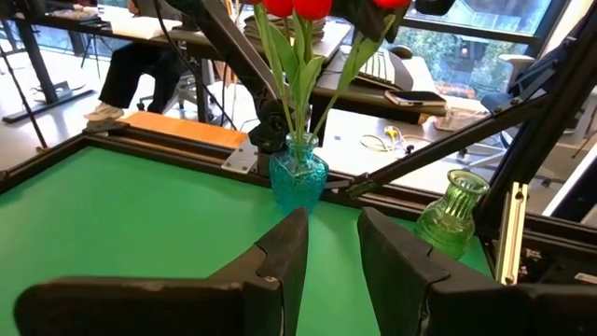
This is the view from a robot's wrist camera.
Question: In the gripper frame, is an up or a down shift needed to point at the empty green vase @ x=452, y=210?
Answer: Down.

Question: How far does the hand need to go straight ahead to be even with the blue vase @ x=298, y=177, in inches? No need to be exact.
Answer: 12 inches.

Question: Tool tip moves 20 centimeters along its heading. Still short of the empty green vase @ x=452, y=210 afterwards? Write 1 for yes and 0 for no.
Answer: 1

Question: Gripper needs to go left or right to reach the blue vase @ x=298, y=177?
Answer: Left.

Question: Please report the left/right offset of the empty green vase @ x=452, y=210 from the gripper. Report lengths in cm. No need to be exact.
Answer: 19 centimeters to the right.

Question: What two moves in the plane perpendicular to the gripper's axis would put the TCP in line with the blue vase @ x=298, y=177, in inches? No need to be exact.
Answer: 1 inch to the left; 4 inches down.

